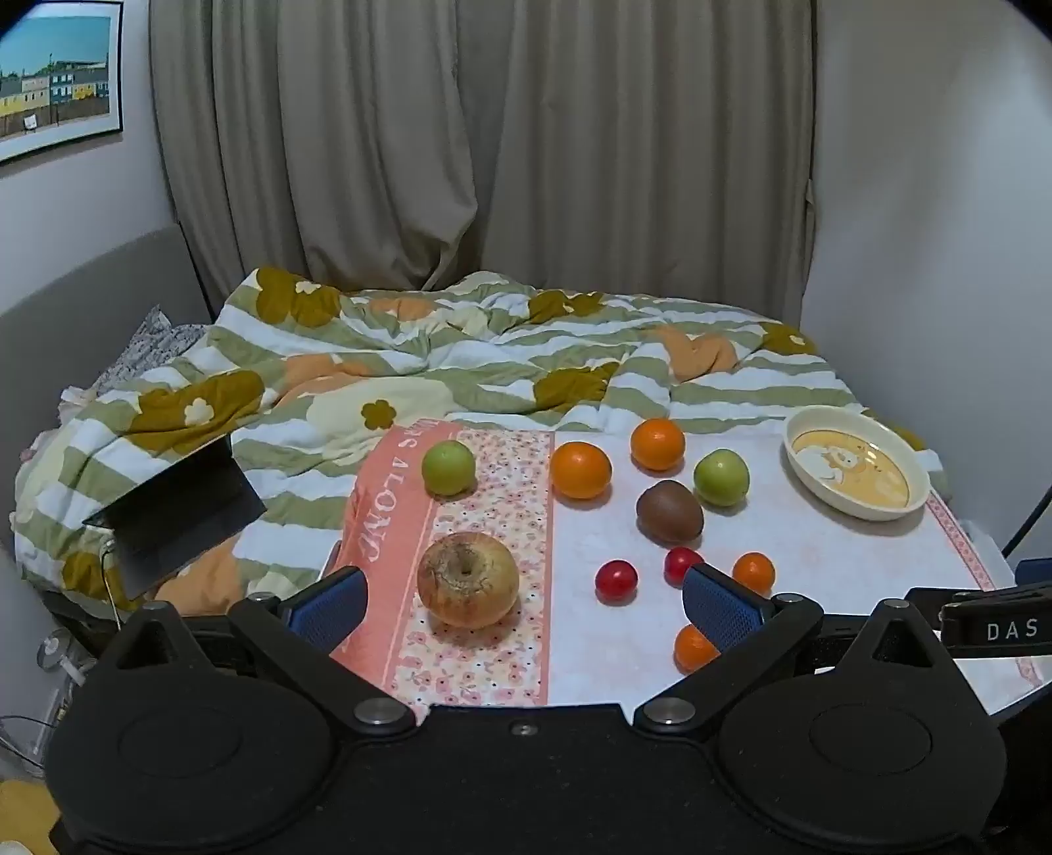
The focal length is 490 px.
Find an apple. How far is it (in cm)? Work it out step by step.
Position in the image: (721, 473)
Edge pixels: (721, 449), (721, 506)
Size in the image = 506 - 449 = 57 px
Actual size ~ 5.3 cm
Depth = focal length * actual size / size in the image = 490 * 5.3 / 57 = 45.6 cm
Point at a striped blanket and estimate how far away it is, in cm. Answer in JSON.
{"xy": [304, 369], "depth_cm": 98.0}
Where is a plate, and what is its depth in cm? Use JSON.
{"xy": [853, 461], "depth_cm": 50.0}
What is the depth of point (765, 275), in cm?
149.4
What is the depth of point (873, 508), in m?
0.396
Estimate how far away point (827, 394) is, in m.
0.959
